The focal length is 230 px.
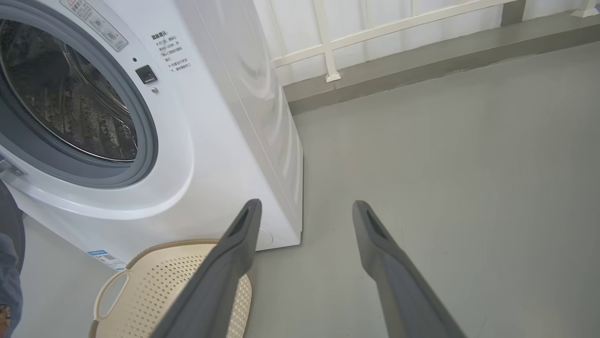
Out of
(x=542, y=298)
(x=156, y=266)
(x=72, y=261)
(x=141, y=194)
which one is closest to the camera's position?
(x=542, y=298)

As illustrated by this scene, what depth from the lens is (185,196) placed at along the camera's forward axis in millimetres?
441

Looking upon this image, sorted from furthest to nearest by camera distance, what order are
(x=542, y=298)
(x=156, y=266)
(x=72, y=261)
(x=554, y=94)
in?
(x=72, y=261) → (x=554, y=94) → (x=156, y=266) → (x=542, y=298)

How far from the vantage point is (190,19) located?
270mm

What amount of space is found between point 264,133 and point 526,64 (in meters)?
1.042

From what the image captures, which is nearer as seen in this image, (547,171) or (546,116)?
(547,171)

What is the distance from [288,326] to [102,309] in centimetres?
37.4

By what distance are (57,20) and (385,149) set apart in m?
0.738

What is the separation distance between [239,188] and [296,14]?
857 millimetres

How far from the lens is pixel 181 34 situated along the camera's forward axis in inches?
10.52

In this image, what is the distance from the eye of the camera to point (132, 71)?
311 millimetres

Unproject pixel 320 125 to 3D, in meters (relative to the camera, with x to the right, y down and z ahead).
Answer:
(0.090, -0.181, 0.964)

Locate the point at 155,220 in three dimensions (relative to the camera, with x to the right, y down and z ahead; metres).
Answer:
(-0.309, 0.112, 0.487)

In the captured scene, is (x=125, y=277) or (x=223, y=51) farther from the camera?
(x=125, y=277)

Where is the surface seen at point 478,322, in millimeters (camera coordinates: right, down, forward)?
(277, 238, 342)

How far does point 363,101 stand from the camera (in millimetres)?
1002

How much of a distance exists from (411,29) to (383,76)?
0.894 feet

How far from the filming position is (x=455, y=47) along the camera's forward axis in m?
0.945

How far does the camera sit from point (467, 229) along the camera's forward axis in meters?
0.454

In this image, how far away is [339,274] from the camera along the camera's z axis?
470 mm

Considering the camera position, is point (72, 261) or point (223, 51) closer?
point (223, 51)

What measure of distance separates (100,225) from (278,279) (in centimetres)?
42.0

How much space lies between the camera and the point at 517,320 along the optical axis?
0.326 metres
